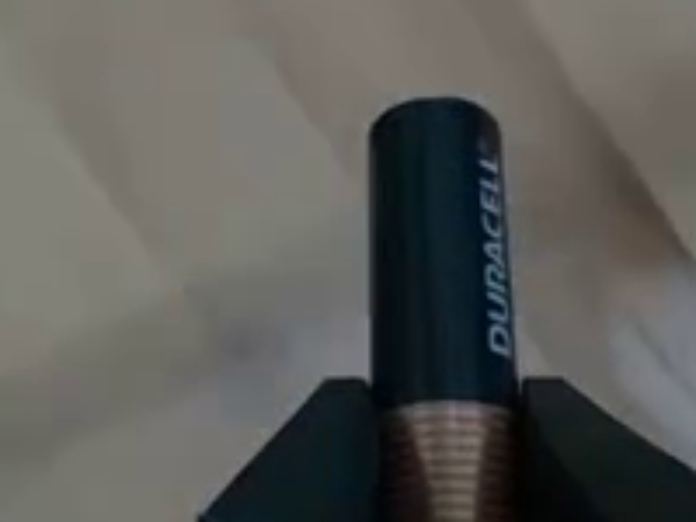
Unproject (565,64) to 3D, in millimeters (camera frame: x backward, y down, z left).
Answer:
(-220, -38, -42)

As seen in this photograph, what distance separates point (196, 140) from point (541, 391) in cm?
15.5

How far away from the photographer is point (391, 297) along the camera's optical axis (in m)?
0.106

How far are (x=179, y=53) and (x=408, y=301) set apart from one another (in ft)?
0.497

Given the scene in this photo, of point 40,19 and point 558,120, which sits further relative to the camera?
point 40,19

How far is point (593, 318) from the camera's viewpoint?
22.7cm

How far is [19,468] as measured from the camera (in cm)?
27.1

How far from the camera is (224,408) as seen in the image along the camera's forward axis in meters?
0.253

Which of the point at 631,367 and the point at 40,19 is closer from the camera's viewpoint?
the point at 631,367

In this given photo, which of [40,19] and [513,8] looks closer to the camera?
[513,8]

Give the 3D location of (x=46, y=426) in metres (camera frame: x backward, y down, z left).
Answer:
(-0.267, 0.039, 0.071)

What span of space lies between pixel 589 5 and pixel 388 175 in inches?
4.76

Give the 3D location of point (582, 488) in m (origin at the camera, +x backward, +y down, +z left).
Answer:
(-0.083, 0.017, -0.017)

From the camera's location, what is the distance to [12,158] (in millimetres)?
257

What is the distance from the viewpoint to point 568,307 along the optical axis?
0.229 meters

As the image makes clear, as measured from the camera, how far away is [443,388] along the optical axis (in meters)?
0.099

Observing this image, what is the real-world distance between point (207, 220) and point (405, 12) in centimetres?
6.2

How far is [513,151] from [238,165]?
59 mm

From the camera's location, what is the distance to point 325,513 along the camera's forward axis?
76mm

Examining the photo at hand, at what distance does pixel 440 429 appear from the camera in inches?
3.81
